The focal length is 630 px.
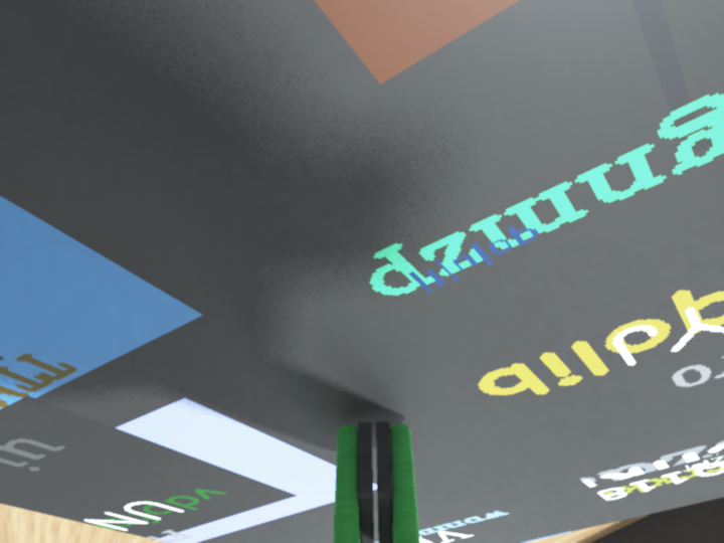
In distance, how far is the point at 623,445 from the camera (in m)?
0.13

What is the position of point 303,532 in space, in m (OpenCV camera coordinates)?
(-0.015, 0.066, 0.159)

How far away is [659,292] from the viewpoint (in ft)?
0.27

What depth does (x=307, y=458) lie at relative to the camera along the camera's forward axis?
12.0cm

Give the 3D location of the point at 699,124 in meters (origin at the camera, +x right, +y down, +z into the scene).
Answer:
(0.032, -0.014, 0.060)

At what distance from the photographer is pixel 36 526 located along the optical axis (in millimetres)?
228

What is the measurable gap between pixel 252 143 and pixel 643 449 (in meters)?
0.11

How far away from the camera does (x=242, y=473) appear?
0.12 m

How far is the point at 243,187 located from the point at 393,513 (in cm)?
5.6

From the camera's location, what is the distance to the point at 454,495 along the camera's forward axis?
14.4 centimetres

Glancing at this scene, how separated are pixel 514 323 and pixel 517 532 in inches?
4.36

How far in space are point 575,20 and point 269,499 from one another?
0.12m

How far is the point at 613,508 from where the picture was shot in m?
0.16

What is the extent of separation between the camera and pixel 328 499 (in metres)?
0.14

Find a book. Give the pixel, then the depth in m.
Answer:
[360, 260], 0.073 m
